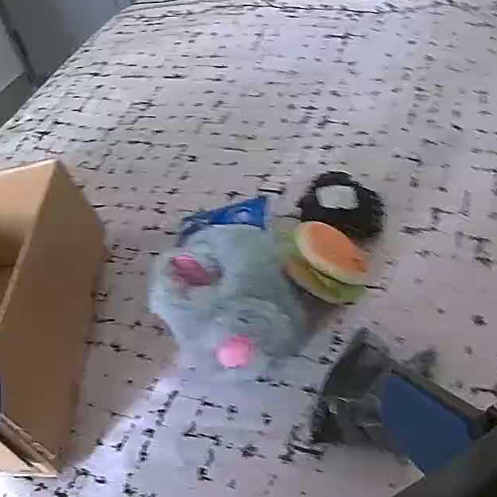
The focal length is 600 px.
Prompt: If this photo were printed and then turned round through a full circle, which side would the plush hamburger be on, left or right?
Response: right

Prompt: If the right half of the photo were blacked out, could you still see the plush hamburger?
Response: no

